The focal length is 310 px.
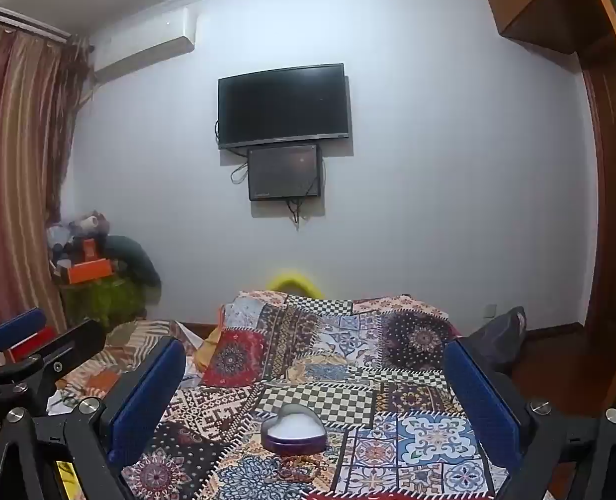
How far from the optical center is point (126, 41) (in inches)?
59.62

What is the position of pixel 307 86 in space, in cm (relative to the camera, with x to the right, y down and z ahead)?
(-0.7, -88.7, 149.8)

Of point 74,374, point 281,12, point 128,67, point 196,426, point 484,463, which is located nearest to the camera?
point 484,463

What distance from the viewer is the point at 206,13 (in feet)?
5.035

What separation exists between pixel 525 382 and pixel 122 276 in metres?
2.419

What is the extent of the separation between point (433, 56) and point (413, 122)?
0.465m

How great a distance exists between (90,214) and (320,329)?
171.5 cm

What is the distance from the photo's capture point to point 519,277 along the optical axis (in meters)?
1.572

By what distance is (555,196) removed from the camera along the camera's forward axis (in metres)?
1.448

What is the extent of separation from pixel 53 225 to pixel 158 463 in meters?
2.066

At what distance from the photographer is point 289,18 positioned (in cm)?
149.1

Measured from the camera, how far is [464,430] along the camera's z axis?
38.8 cm

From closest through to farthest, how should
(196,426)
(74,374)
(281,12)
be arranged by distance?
1. (196,426)
2. (74,374)
3. (281,12)

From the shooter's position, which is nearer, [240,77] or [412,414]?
[412,414]

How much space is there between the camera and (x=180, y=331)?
1.183 metres

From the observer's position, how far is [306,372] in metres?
0.710

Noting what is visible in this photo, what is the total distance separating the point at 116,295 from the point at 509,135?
2.520 meters

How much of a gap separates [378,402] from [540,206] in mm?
1707

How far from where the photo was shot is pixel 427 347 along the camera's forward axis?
811 millimetres

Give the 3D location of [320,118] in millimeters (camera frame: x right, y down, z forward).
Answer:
(64, -694, 1520)

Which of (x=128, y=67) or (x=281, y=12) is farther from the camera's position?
(x=128, y=67)

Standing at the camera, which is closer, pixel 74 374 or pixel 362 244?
pixel 74 374

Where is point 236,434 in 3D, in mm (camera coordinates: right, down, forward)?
(-121, 309, 439)
